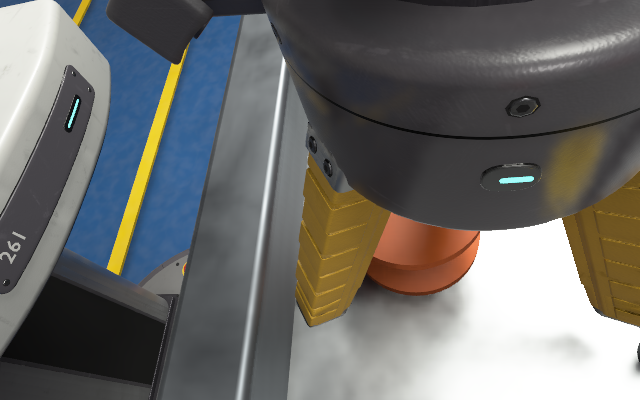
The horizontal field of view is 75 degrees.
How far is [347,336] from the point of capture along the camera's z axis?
0.213 meters

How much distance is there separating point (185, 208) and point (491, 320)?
1.288 metres

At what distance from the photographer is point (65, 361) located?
64.3cm

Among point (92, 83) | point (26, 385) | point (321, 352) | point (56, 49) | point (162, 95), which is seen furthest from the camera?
point (162, 95)

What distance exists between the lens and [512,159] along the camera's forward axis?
0.067 m

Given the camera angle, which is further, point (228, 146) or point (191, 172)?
point (191, 172)

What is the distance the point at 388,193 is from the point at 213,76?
1710 mm

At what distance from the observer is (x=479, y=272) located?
214 millimetres

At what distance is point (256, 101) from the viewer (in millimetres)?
232

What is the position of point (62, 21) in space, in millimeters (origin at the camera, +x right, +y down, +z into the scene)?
(-214, -149, 349)

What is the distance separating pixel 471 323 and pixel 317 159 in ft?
0.454

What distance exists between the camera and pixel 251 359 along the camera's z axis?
16.6cm

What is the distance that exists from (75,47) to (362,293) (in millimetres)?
319

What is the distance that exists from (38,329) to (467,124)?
0.716m

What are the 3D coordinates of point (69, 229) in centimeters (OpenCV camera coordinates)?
(-19.0, 2.2, 31.8)

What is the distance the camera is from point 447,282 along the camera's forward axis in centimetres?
20.9

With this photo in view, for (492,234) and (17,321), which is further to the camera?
(17,321)

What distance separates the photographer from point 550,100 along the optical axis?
0.181ft

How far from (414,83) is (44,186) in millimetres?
317

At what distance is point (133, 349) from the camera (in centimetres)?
79.3

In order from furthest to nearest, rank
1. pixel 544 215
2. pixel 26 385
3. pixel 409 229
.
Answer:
pixel 26 385, pixel 409 229, pixel 544 215

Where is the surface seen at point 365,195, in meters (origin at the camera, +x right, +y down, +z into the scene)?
(0.011, -0.001, 0.099)

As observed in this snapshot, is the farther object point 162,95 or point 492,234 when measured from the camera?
point 162,95
